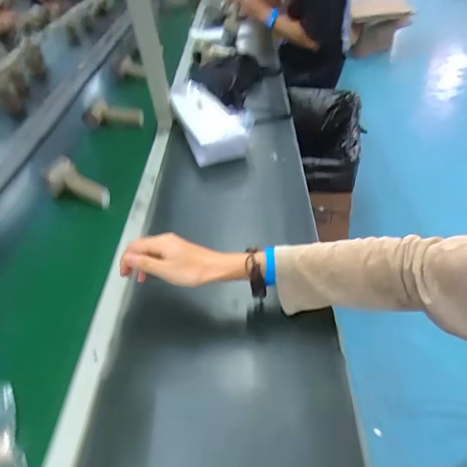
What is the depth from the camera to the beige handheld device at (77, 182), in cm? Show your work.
Edge pixels: (50, 165), (107, 208)
Actual size across the line of sight ≈ 13.7 cm
Size in pixels = √((107 − 50)² + (208 − 165)²) = 71 px
Focal length ≈ 360 px
Distance from the camera = focal length × actual size ÷ size in pixels = 360 × 13.7 ÷ 71 = 69.5 cm
